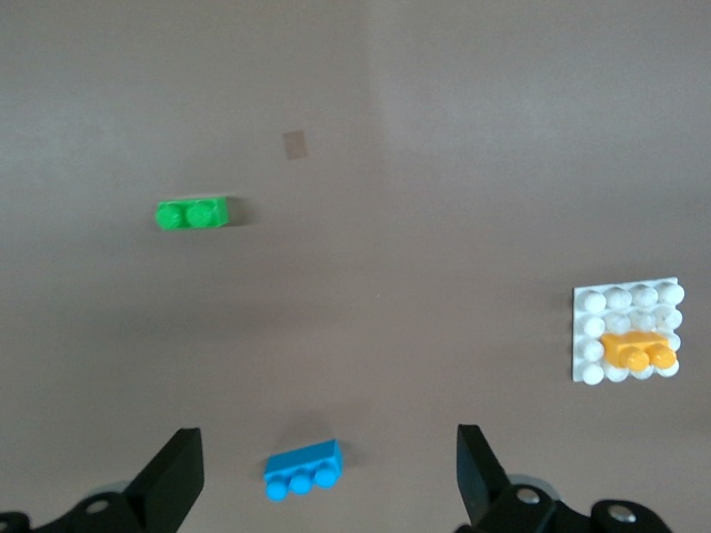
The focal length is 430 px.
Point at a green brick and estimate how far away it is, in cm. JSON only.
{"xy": [196, 213], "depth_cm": 44.7}
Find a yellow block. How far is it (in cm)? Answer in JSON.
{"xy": [633, 350], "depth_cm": 50.2}
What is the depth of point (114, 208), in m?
0.497
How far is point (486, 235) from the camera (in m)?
0.514
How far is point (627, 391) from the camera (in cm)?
56.5
